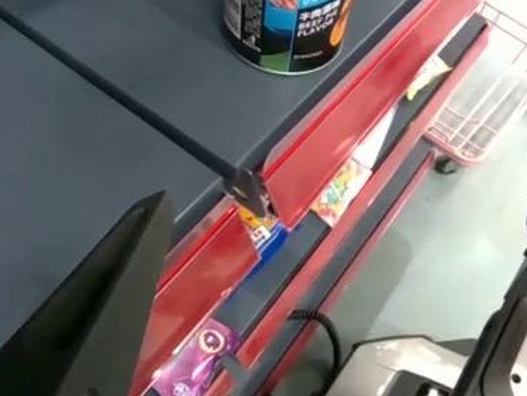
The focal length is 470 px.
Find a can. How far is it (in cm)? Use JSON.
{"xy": [286, 4], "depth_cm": 21.7}
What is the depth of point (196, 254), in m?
0.198
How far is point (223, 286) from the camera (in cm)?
22.4
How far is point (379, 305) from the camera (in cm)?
117.4
